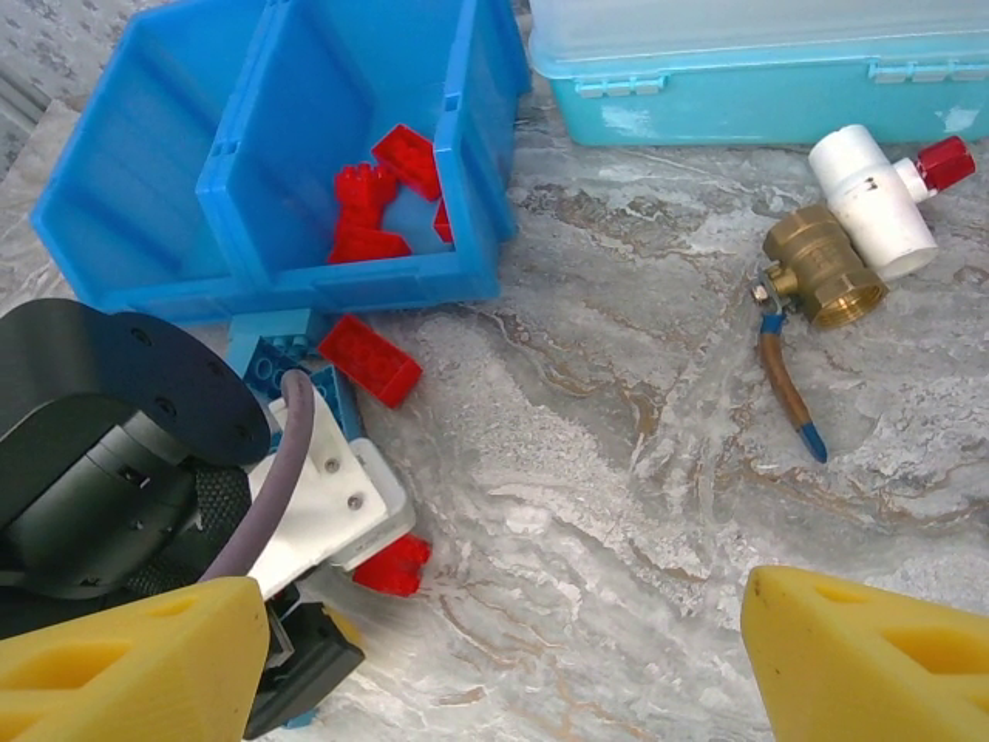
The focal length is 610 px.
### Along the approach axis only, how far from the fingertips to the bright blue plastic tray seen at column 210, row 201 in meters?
0.290

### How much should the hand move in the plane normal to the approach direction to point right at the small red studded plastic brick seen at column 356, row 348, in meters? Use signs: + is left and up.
0.089, -0.077

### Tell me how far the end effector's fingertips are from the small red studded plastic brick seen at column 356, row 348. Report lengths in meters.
0.306

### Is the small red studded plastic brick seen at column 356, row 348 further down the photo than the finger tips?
no

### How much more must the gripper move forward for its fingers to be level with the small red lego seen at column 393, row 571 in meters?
0.169

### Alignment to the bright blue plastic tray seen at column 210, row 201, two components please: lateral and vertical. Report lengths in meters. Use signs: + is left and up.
0.167, 0.012

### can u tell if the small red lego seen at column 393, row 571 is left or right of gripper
left

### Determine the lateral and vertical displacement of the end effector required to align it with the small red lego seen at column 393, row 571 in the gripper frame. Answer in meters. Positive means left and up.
0.054, -0.154

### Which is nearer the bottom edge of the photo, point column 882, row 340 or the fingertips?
the fingertips

